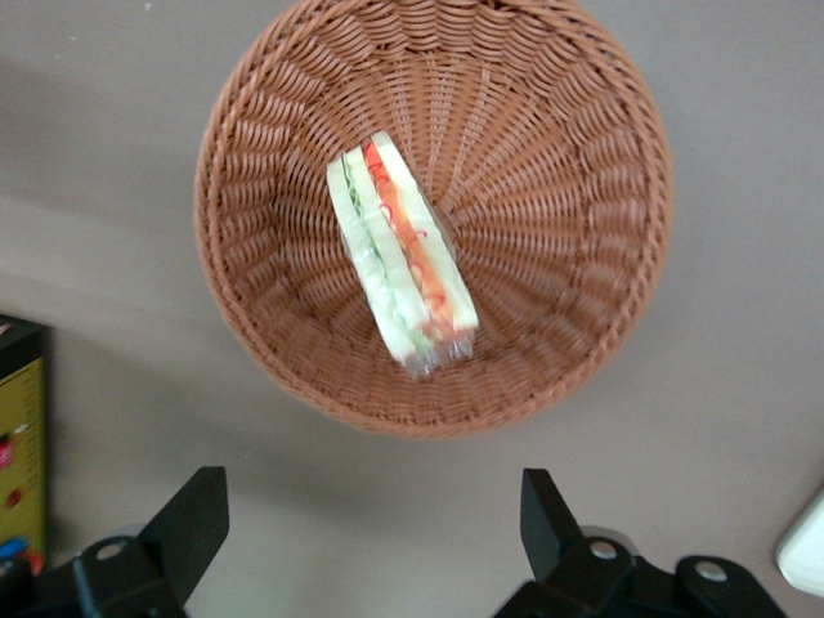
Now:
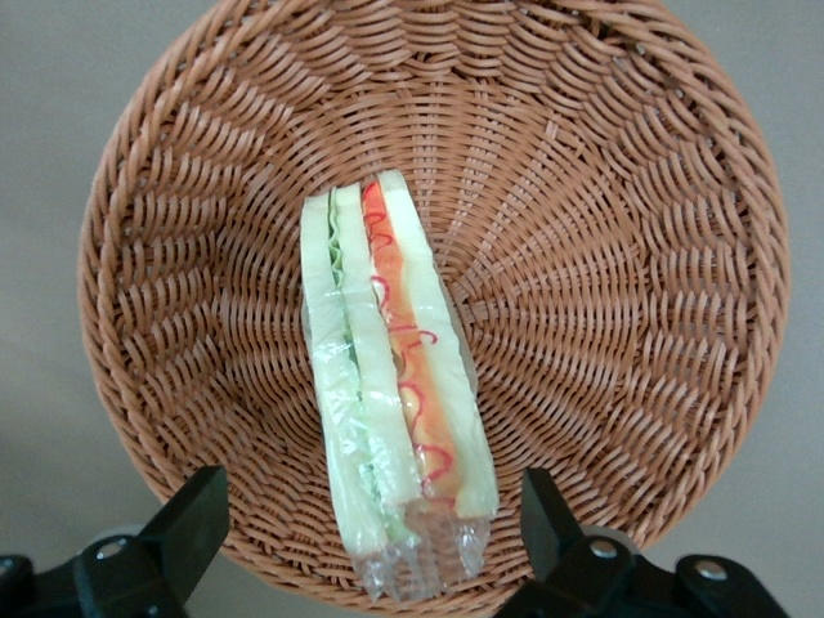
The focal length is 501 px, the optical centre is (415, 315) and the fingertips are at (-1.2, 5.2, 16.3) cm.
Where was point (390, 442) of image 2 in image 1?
[406, 294]
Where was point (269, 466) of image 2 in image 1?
[343, 358]
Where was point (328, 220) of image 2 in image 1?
[345, 176]
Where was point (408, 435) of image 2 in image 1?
[417, 289]
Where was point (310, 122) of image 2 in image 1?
[318, 111]
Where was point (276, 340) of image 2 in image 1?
[328, 268]
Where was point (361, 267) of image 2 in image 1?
[372, 200]
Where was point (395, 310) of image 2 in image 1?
[398, 223]
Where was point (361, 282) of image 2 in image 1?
[373, 210]
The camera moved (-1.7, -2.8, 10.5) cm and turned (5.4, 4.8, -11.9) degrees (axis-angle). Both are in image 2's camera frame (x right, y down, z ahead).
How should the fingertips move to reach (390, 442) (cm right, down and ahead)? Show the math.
In image 1: (406, 294)
Lens distortion: small
Without the rotation = (406, 294) rotated by (-5.4, -4.8, 11.9) degrees = (364, 335)
Shift in y = 335 - 442 = -107 px
Pixels from centre = 335 - 315 = 20 px
Depth = (focal length * move down - pixels from centre * move ahead) / shift = (501 * (-2.8) - 20 * 10.5) / (-107) = (-1402.8 - 210) / (-107) = -1612.8 / (-107) = 15.1 cm
Right of the camera = (x - centre x) * depth / focal length = (390 - 415) * 15.1 / 501 = -0.8 cm
Down from the camera = (y - centre y) * depth / focal length = (442 - 315) * 15.1 / 501 = 3.8 cm
From the fingertips = (right, down, depth) - fingertips = (-0.8, 3.8, 15.1) - (-1.2, 5.2, 16.3) = (0.4, -1.4, -1.2) cm
Between the fingers? maybe
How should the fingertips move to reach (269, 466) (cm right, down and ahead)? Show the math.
In image 1: (343, 358)
Lens distortion: small
Without the rotation = (343, 358) rotated by (-5.4, -4.8, 11.9) degrees = (286, 386)
Shift in y = 386 - 466 = -80 px
Pixels from centre = 386 - 315 = 71 px
Depth = (focal length * move down - pixels from centre * move ahead) / shift = (501 * (-2.8) - 71 * 10.5) / (-80) = (-1402.8 - 745.5) / (-80) = -2148.3 / (-80) = 26.9 cm
Right of the camera = (x - centre x) * depth / focal length = (269 - 415) * 26.9 / 501 = -7.8 cm
Down from the camera = (y - centre y) * depth / focal length = (466 - 315) * 26.9 / 501 = 8.1 cm
From the fingertips = (right, down, depth) - fingertips = (-7.8, 8.1, 26.9) - (-1.2, 5.2, 16.3) = (-6.6, 2.9, 10.6) cm
Between the fingers? no
